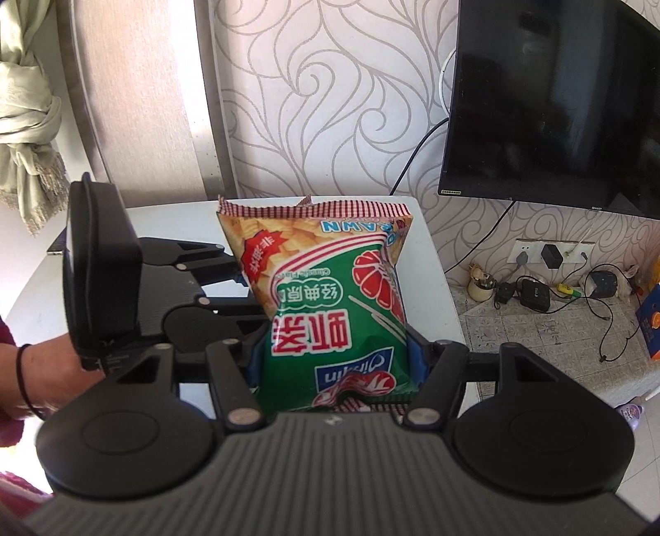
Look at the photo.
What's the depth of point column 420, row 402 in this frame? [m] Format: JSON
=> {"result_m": 0.061}
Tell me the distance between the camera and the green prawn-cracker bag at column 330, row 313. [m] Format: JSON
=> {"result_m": 0.107}
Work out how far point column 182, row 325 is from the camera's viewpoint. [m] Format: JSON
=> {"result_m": 0.154}
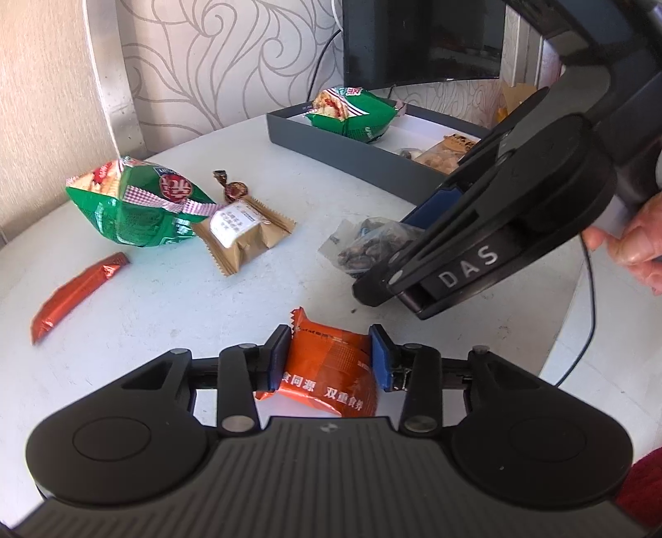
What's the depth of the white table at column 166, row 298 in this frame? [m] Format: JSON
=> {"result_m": 0.199}
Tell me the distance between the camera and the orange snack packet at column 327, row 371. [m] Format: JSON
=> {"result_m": 0.127}
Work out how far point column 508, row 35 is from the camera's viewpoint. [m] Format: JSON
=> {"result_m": 1.075}
